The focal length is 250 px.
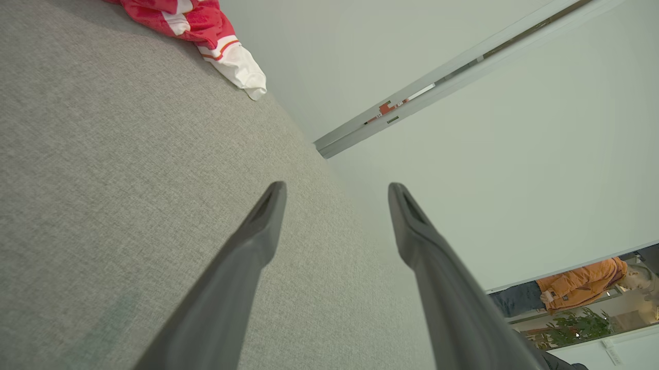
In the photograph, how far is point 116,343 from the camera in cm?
12.9

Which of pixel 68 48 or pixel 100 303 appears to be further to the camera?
pixel 68 48

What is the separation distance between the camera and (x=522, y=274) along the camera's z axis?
1.070 m

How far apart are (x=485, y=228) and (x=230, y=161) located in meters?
0.992

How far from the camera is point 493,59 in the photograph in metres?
0.624

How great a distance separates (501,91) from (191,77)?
733 mm

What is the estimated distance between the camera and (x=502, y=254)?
101.4cm

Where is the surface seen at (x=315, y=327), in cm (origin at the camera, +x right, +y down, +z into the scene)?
(-1.6, 15.6, 25.1)

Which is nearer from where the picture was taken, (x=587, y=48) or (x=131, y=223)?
(x=131, y=223)

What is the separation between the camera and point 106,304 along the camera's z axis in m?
0.132

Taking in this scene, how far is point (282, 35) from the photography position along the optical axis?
0.626m

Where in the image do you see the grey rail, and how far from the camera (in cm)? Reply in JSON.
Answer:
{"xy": [443, 85], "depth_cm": 66.9}

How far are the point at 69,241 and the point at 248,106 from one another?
9.37 inches

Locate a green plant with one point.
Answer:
[576, 331]

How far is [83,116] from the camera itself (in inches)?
6.29

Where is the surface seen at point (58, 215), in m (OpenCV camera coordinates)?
(-0.151, 0.024, 0.130)

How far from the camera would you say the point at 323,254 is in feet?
1.029

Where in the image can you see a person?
[582, 279]

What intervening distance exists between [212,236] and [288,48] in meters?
0.578

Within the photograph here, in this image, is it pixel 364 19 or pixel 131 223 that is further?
pixel 364 19
